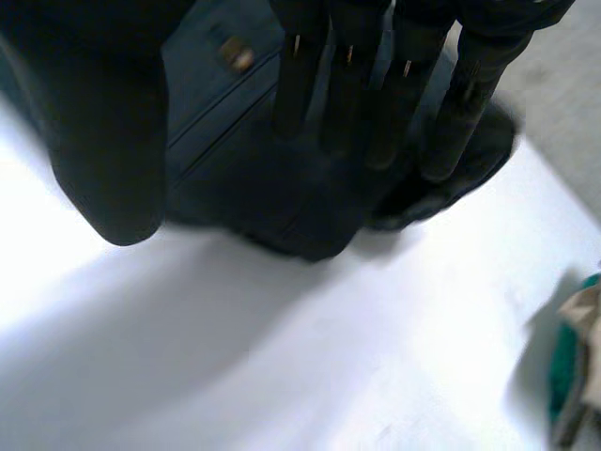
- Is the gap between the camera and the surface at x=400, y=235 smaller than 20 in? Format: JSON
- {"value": true}
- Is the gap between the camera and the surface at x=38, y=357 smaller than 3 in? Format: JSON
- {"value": false}
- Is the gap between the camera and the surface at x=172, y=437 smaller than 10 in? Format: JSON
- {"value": true}
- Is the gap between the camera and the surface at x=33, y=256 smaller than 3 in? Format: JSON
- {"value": false}
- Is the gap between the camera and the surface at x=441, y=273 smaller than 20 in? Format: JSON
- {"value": true}
